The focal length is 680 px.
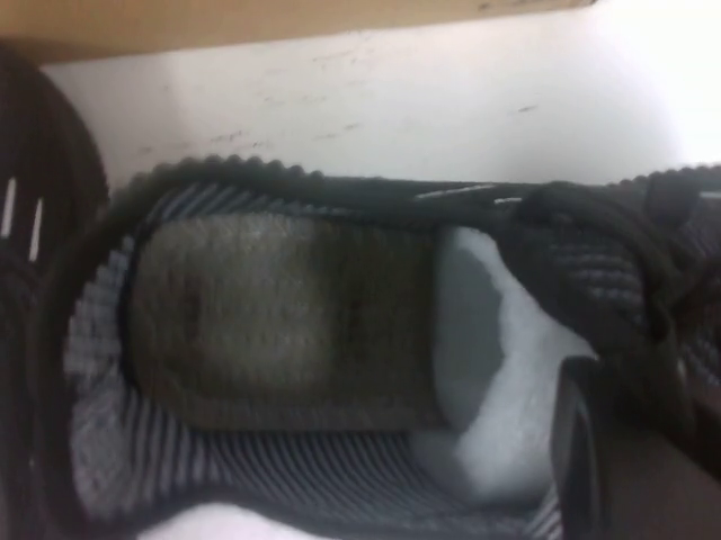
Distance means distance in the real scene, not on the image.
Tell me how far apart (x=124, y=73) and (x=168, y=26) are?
38mm

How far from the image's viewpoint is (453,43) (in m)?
0.308

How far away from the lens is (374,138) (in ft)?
1.009

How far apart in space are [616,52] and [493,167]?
0.074 metres

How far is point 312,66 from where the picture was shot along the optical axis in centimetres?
31.3

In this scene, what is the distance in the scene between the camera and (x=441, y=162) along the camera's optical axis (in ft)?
1.000

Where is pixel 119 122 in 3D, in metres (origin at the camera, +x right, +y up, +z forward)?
(-0.108, 0.073, 0.318)

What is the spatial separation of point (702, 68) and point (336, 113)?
0.531 ft

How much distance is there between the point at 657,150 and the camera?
0.298 meters

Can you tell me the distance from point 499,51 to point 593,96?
0.046 meters

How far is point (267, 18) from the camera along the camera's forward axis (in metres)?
0.295

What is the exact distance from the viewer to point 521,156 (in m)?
0.302

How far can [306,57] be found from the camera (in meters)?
0.313

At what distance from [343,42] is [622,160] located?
0.136 metres

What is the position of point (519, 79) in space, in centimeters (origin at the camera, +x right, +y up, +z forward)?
(7.6, 8.9, 30.5)

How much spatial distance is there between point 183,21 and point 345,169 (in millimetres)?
93

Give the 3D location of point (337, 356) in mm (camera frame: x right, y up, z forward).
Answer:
(-5, -28, 243)

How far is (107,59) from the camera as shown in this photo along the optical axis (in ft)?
1.054
